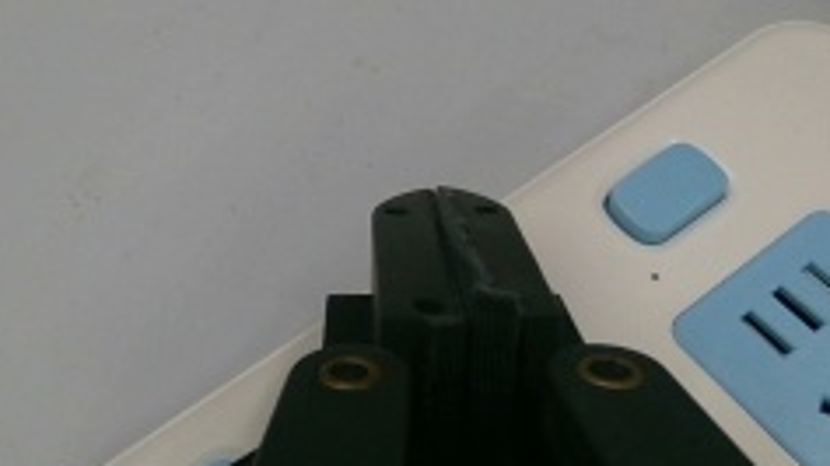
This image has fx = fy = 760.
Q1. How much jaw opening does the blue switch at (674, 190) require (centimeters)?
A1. 1.1 cm

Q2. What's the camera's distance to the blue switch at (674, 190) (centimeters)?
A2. 11.1 cm

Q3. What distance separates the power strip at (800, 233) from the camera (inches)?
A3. 4.2 in

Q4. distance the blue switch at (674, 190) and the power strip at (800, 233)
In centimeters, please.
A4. 1.8 cm

